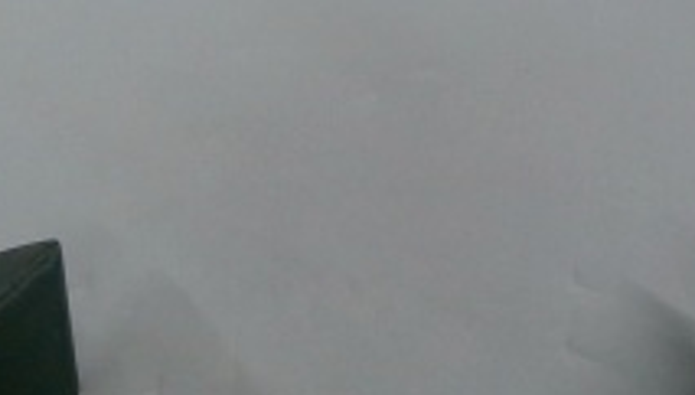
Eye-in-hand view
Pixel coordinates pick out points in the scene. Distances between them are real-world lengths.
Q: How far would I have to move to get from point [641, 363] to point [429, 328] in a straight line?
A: 1.2 inches.
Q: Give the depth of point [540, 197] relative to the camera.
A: 4.5 inches.
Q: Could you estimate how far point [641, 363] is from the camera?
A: 4.0 inches.
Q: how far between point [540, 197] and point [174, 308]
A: 2.3 inches.
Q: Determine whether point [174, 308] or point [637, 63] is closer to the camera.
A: Point [174, 308].
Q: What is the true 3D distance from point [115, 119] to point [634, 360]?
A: 3.5 inches.
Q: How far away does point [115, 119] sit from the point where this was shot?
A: 4.7 inches.
